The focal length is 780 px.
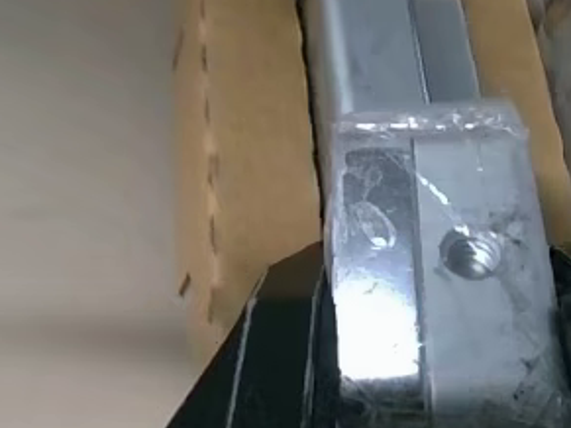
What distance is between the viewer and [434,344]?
7.2 centimetres

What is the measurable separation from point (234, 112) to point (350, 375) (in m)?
0.054

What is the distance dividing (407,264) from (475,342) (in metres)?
0.011

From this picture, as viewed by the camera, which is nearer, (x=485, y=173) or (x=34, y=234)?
(x=485, y=173)

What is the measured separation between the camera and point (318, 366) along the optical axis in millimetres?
69

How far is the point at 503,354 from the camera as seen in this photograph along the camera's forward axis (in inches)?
2.76

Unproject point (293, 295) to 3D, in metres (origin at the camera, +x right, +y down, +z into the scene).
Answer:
(0.001, 0.008, 0.078)

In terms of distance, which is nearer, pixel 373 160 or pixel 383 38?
pixel 373 160

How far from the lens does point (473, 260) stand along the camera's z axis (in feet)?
0.249

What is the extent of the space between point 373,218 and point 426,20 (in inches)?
1.91

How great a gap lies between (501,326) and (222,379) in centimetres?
2.6

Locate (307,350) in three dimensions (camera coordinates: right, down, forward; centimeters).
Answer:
(0.2, 1.2, 6.9)

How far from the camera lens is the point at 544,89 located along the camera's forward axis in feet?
0.407

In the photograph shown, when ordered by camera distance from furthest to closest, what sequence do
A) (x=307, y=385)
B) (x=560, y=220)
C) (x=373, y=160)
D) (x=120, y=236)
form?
1. (x=120, y=236)
2. (x=560, y=220)
3. (x=373, y=160)
4. (x=307, y=385)

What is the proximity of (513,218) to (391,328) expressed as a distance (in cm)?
1.8

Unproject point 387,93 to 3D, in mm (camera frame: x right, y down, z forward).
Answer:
(14, -17, 109)

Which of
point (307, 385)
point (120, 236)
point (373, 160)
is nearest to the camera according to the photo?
point (307, 385)

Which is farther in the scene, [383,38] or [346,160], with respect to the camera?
[383,38]

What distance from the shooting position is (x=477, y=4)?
0.422 feet

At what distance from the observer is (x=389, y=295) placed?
0.248ft

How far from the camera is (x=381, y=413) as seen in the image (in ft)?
0.230

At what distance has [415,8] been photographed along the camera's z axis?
4.64 inches
